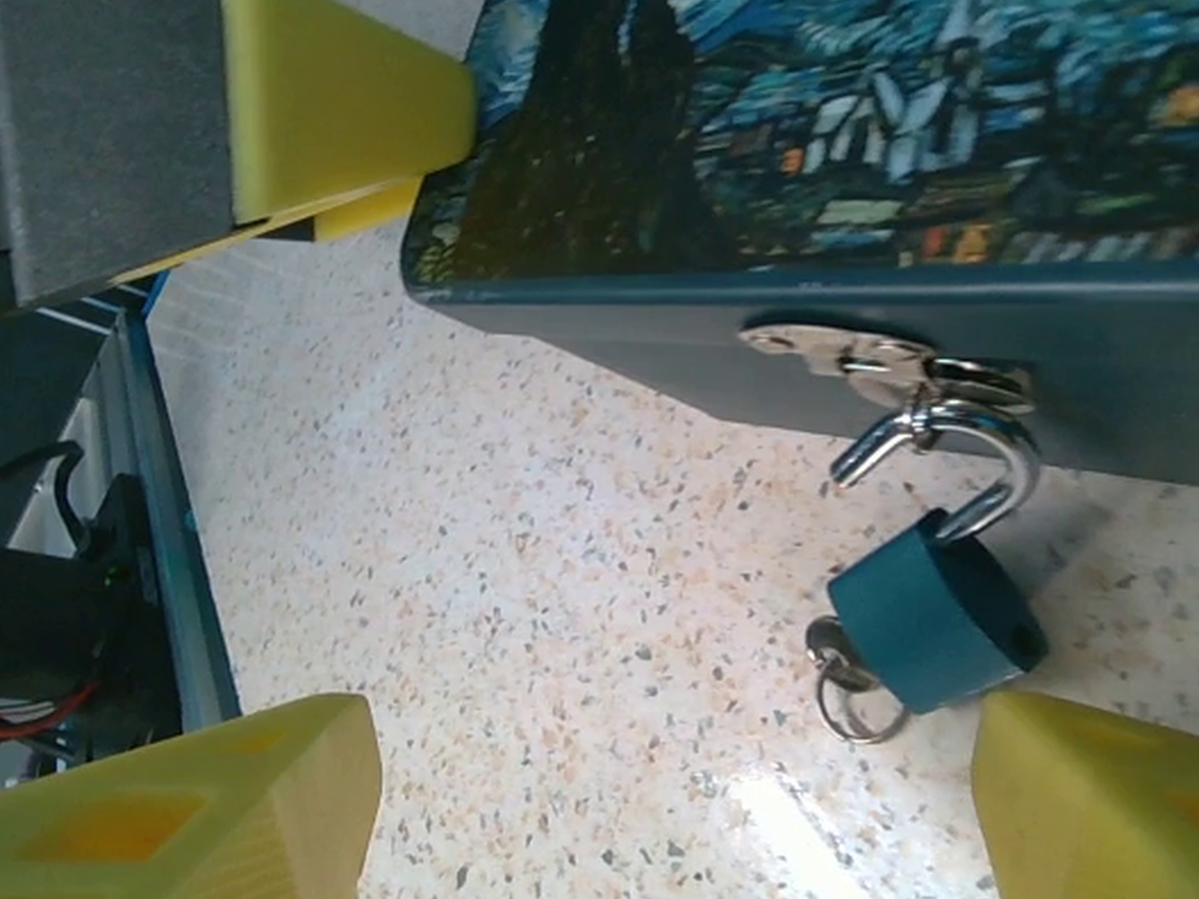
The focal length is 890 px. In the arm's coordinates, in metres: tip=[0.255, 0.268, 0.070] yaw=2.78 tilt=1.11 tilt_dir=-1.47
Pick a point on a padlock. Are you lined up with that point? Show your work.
Padlock: at (933, 624)
Going straight down, the gripper lands at: (950, 772)
Offset right in the picture ≈ 0.013 m
Offset up in the picture ≈ 0.016 m
Picture right, in the arm's axes = (cos(yaw), sin(yaw)) = (cos(2.78), sin(2.78)) = (-0.935, 0.354)
Picture up, in the arm's axes = (-sin(yaw), cos(yaw)) = (-0.354, -0.935)
Move = offset right · picture right + offset up · picture up = 0.013 · (-0.935, 0.354) + 0.016 · (-0.354, -0.935) = (-0.018, -0.010) m
Target = tip + move = (0.255, 0.268) + (-0.018, -0.010) = (0.237, 0.258) m
Distance to move = √((-0.018)² + (-0.010)²) = 0.021 m
Lined up (within 0.02 m)? 0.021 ≥ 0.02, so no
